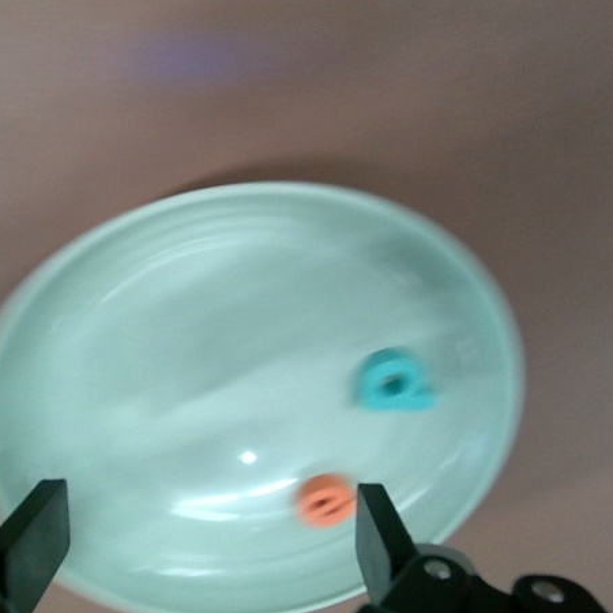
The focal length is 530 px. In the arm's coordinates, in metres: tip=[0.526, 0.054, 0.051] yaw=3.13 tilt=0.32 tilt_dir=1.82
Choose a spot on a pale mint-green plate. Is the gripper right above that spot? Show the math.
Pale mint-green plate: at (170, 368)
Going straight down, the gripper lands at: (211, 406)
Gap right in the picture ≈ -0.015 m
Gap up in the picture ≈ 0.019 m
Picture right, in the arm's axes = (cos(yaw), sin(yaw)) = (cos(3.13), sin(3.13)) = (-1.000, 0.012)
Picture up, in the arm's axes = (-sin(yaw), cos(yaw)) = (-0.012, -1.000)
Move = gap right × picture right + gap up × picture up = -0.015 × (-1.000, 0.012) + 0.019 × (-0.012, -1.000) = (0.015, -0.019) m
New position = tip + move = (0.526, 0.054) + (0.015, -0.019) = (0.541, 0.035) m
Distance to move = √(0.015² + (-0.019)²) = 0.024 m
Lined up (within 0.02 m)? 0.024 ≥ 0.02, so no
